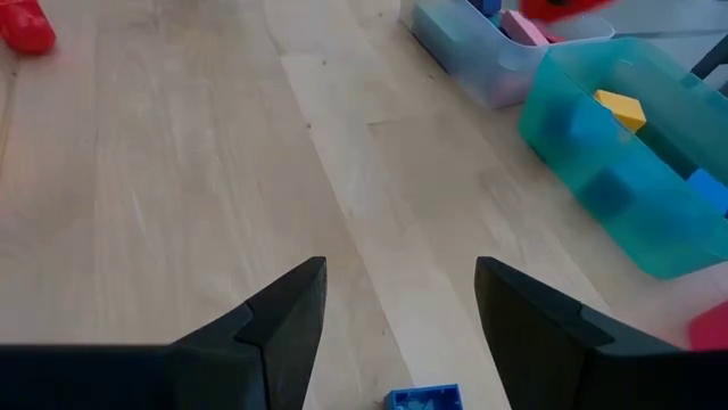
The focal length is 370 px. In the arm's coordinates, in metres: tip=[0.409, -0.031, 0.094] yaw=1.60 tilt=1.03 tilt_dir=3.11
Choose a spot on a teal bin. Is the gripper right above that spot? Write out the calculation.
Teal bin: at (622, 170)
Spot straight below the gripper: (366, 364)
Offset right in the picture ≈ 0.168 m
Offset up in the picture ≈ 0.119 m
Picture right, in the arm's axes = (cos(yaw), sin(yaw)) = (cos(1.60), sin(1.60)) = (-0.029, 1.000)
Picture up, in the arm's axes = (-sin(yaw), cos(yaw)) = (-1.000, -0.029)
Move = offset right · picture right + offset up · picture up = 0.168 · (-0.029, 1.000) + 0.119 · (-1.000, -0.029) = (-0.124, 0.165) m
New position = tip + move = (0.409, -0.031) + (-0.124, 0.165) = (0.285, 0.134) m
Length of the move = √((-0.124)² + 0.165²) = 0.206 m
Lined up (within 0.02 m)? 0.206 ≥ 0.02, so no
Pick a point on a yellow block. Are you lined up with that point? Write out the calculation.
Yellow block: at (626, 107)
Spot straight below the gripper: (366, 364)
Offset right in the picture ≈ 0.220 m
Offset up in the picture ≈ 0.210 m
Picture right, in the arm's axes = (cos(yaw), sin(yaw)) = (cos(1.60), sin(1.60)) = (-0.029, 1.000)
Picture up, in the arm's axes = (-sin(yaw), cos(yaw)) = (-1.000, -0.029)
Move = offset right · picture right + offset up · picture up = 0.220 · (-0.029, 1.000) + 0.210 · (-1.000, -0.029) = (-0.216, 0.214) m
New position = tip + move = (0.409, -0.031) + (-0.216, 0.214) = (0.193, 0.183) m
Length of the move = √((-0.216)² + 0.214²) = 0.304 m
Lined up (within 0.02 m)? 0.304 ≥ 0.02, so no
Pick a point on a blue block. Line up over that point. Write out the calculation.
Blue block: at (701, 175)
Spot straight below the gripper: (366, 364)
Offset right in the picture ≈ 0.253 m
Offset up in the picture ≈ 0.140 m
Picture right, in the arm's axes = (cos(yaw), sin(yaw)) = (cos(1.60), sin(1.60)) = (-0.029, 1.000)
Picture up, in the arm's axes = (-sin(yaw), cos(yaw)) = (-1.000, -0.029)
Move = offset right · picture right + offset up · picture up = 0.253 · (-0.029, 1.000) + 0.140 · (-1.000, -0.029) = (-0.147, 0.249) m
New position = tip + move = (0.409, -0.031) + (-0.147, 0.249) = (0.262, 0.218) m
Length of the move = √((-0.147)² + 0.249²) = 0.289 m
Lined up before moving (within 0.02 m)? 0.289 ≥ 0.02, so no
